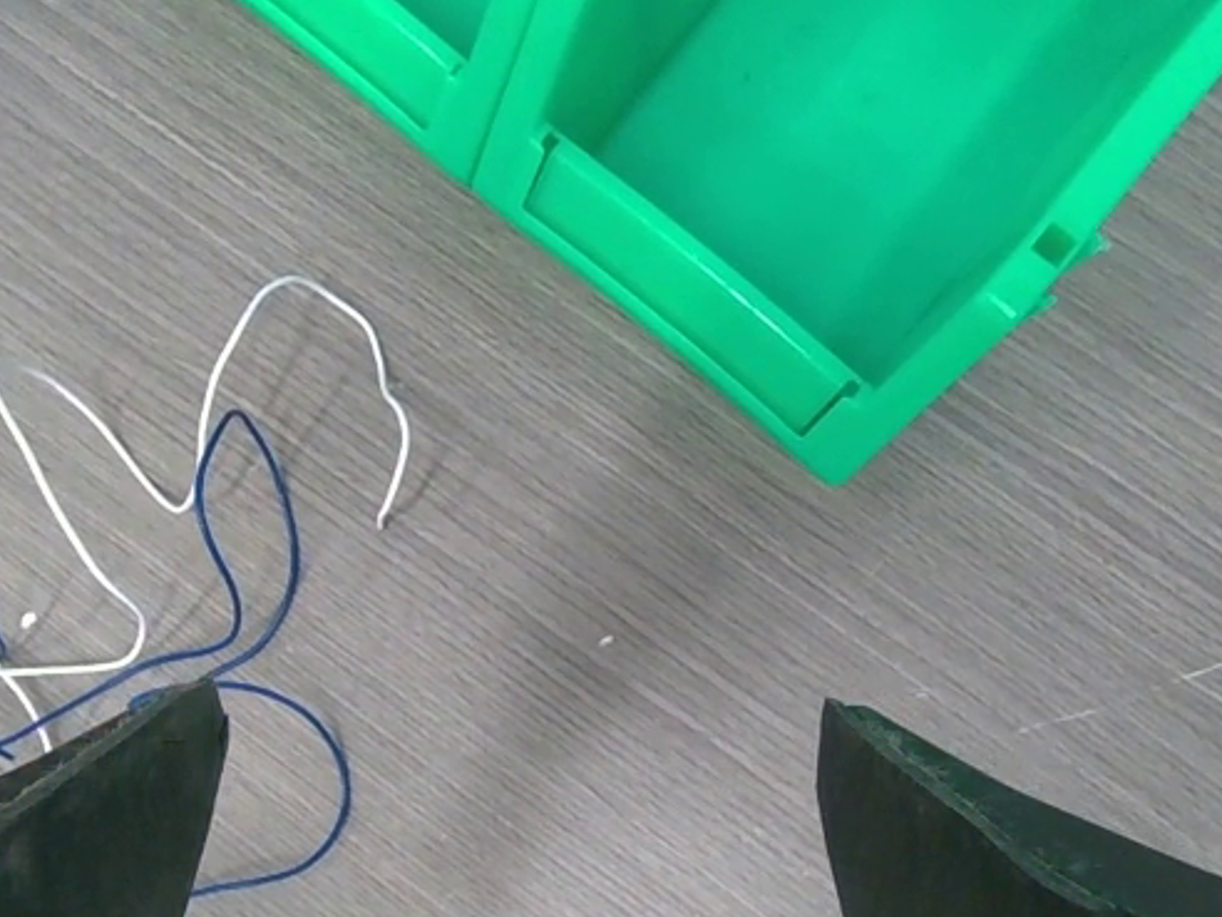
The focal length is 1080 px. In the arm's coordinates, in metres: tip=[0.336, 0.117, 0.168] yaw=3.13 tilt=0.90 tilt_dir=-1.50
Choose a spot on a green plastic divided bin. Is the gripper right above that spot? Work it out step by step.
Green plastic divided bin: pixel (825, 172)
Spot straight below the gripper: (583, 667)
Error right in the picture ≈ 0.066 m
Error up in the picture ≈ 0.136 m
Picture right, in the arm's axes = (cos(yaw), sin(yaw)) = (cos(3.13), sin(3.13)) = (-1.000, 0.012)
Picture up, in the arm's axes = (-sin(yaw), cos(yaw)) = (-0.012, -1.000)
Move = error right × picture right + error up × picture up = 0.066 × (-1.000, 0.012) + 0.136 × (-0.012, -1.000) = (-0.068, -0.135) m
Goal = tip + move = (0.336, 0.117) + (-0.068, -0.135) = (0.268, -0.018) m
Distance to move = √((-0.068)² + (-0.135)²) = 0.151 m
Lined up (within 0.02 m)? 0.151 ≥ 0.02, so no
